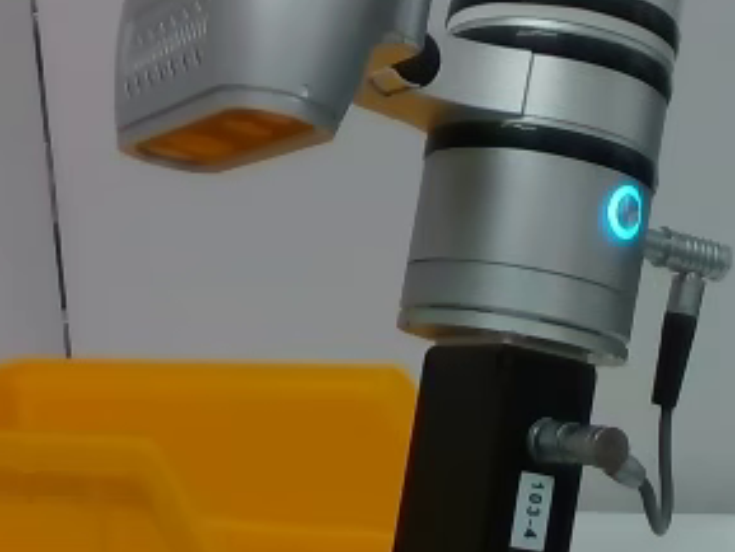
### Would you say the spot at pixel 504,382 lies more than 0.48 m from where the camera is? Reply YES or NO.
NO

### Am I right that the spot at pixel 57,370 is closer to the camera than the spot at pixel 494,13, or not? Reply YES or NO.
NO

### Is the spot at pixel 19,293 in front of the spot at pixel 47,375, as seen from the camera? Reply YES or NO.
NO

